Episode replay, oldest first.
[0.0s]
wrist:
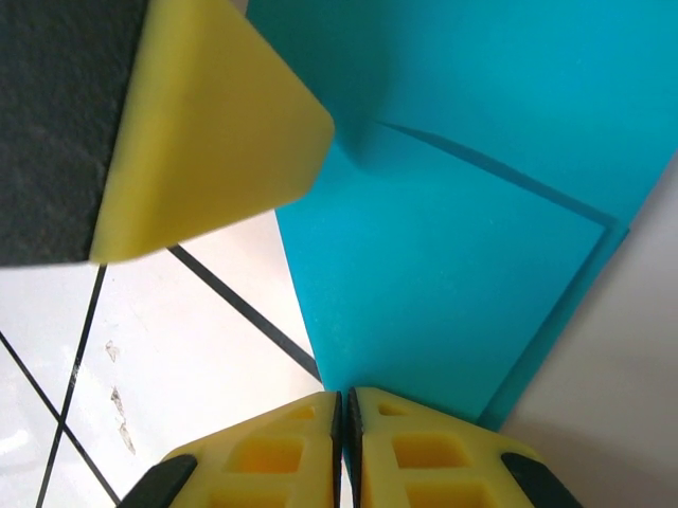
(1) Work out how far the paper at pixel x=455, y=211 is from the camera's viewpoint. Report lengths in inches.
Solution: Approximately 3.1 inches
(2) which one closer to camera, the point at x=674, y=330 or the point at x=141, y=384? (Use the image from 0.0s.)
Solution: The point at x=674, y=330
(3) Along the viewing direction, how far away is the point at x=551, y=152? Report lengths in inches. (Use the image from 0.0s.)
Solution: Approximately 2.7 inches
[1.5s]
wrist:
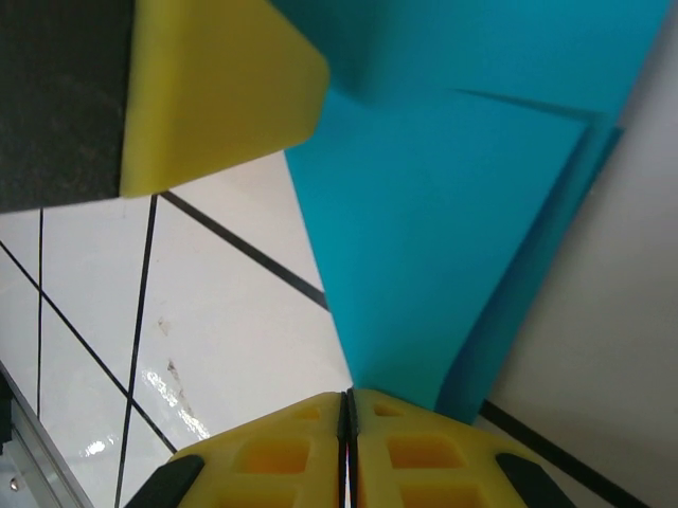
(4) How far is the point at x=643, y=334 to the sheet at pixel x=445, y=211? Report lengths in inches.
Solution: Approximately 1.6 inches
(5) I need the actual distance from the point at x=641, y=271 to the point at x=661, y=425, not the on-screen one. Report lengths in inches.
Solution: Approximately 1.0 inches
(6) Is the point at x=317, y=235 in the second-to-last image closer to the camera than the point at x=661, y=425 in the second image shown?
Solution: No
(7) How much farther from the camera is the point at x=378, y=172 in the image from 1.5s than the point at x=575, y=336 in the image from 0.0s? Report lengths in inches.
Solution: 0.8 inches
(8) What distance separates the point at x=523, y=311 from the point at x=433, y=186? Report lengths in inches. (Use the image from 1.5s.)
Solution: Approximately 1.2 inches
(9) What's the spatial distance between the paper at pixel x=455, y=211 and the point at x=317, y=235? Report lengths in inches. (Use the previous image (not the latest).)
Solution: Approximately 1.2 inches
